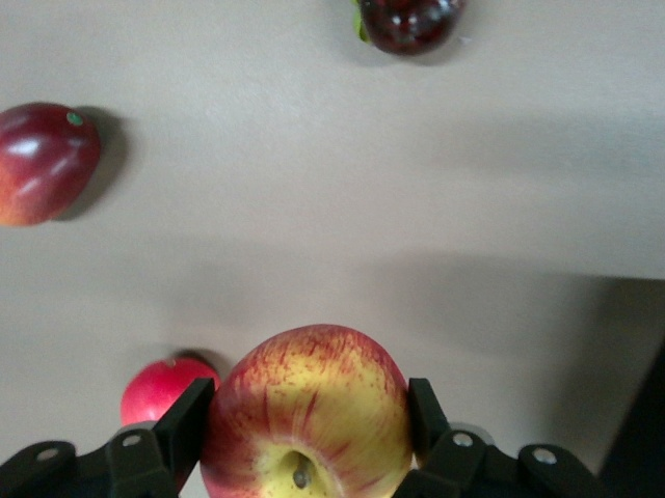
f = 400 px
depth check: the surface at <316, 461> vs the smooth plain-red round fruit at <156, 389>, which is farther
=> The smooth plain-red round fruit at <156, 389>
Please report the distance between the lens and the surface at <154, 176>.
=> 30.7 cm
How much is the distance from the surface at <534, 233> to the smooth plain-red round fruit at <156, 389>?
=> 29.4 cm
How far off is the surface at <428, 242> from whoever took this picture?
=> 28.6 cm
